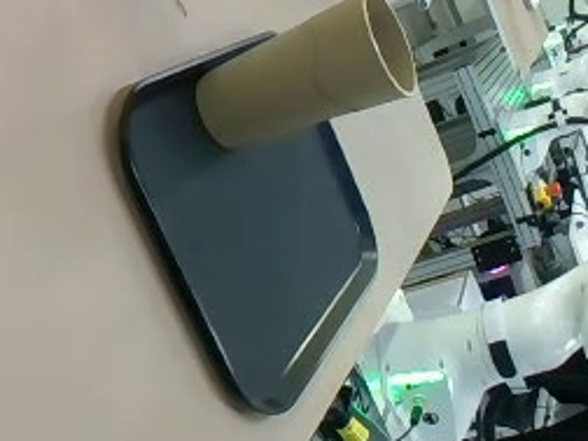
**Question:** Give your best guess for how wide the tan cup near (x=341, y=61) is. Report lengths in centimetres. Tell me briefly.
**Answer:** About 7.3 centimeters, judging by the image.

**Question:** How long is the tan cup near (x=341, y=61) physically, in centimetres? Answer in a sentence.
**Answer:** I'd say 16.9 centimeters.

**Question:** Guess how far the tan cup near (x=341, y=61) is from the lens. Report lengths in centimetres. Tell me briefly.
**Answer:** Maybe 59.3 centimeters.

